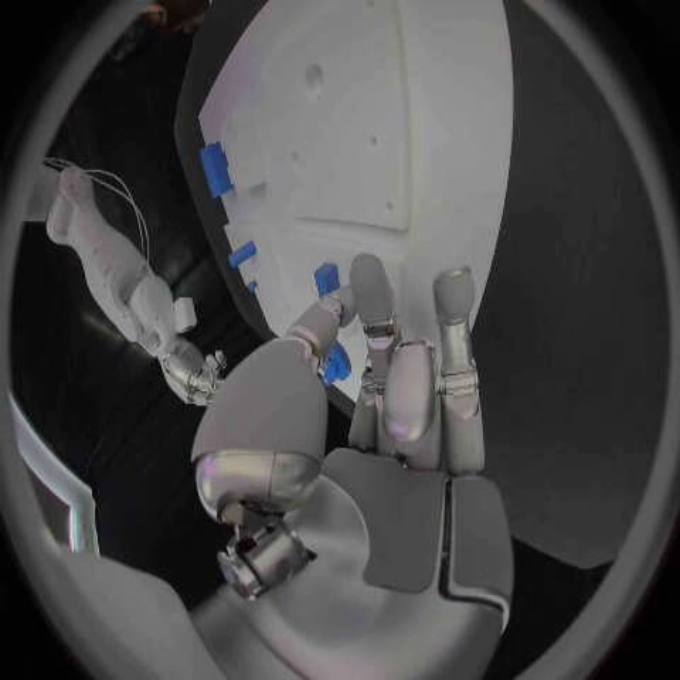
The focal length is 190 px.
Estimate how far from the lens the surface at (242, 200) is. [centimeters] 21.6 cm
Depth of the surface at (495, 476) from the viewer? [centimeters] 16.3 cm
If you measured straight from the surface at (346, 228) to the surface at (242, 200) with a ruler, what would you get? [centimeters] 18.5 cm
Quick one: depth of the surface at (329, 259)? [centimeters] 15.7 cm
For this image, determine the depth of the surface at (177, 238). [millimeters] 714 mm
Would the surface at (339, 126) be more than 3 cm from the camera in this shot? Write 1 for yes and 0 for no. 1
